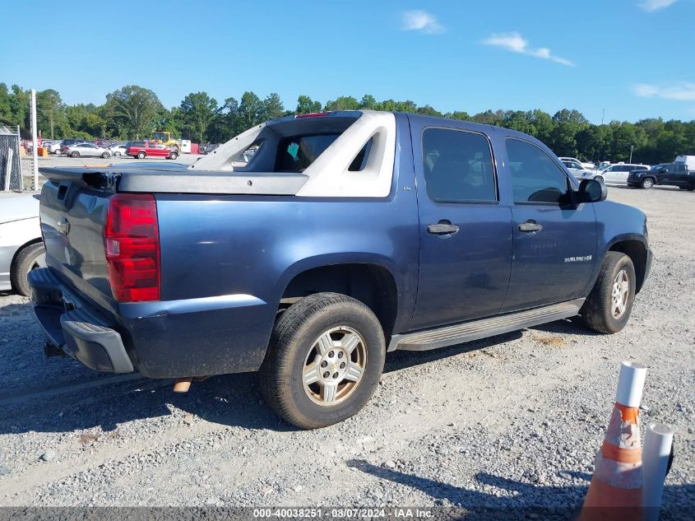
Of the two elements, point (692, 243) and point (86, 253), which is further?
point (692, 243)

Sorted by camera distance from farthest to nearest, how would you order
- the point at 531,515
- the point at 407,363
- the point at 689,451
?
1. the point at 407,363
2. the point at 689,451
3. the point at 531,515

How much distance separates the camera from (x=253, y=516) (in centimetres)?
269

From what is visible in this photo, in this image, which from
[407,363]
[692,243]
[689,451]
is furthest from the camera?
[692,243]

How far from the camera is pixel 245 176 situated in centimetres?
303

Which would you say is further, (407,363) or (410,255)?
(407,363)

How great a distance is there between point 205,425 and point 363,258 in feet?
4.81

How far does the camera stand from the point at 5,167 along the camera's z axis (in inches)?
645

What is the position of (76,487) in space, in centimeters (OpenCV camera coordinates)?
(-139, 116, 289)

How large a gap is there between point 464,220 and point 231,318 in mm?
1816

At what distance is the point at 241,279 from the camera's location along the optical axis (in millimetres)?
3051

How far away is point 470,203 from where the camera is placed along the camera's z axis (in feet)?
13.5

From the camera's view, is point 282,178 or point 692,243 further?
point 692,243

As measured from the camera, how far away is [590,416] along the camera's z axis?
3809 millimetres

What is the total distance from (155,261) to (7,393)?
2052mm

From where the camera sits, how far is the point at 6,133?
16719mm

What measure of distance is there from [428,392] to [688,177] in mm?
38445

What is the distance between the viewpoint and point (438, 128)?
412 cm

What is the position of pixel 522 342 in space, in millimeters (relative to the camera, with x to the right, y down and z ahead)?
(1658, 779, 5367)

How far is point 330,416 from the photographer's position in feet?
11.6

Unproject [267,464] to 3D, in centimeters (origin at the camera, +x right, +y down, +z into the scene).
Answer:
(-44, 113, 315)

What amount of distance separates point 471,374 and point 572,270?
4.26 feet

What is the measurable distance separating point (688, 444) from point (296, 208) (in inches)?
110
